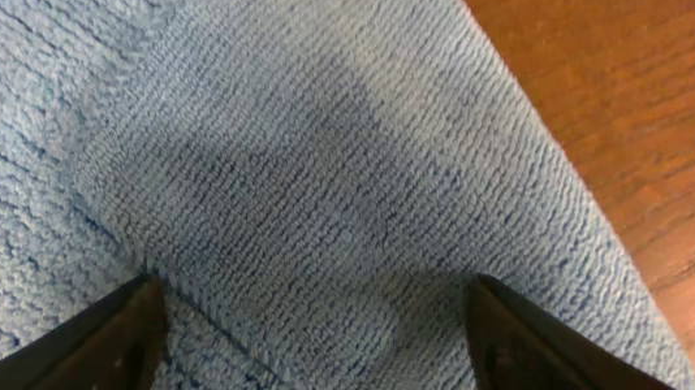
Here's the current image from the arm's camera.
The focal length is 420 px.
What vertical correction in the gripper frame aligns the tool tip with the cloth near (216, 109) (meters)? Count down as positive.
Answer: -0.039
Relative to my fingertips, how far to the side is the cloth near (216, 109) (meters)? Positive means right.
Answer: -0.022
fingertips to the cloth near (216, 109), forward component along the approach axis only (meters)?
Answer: 0.022
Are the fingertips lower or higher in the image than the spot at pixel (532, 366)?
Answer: higher
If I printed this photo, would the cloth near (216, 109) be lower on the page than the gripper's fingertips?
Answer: no
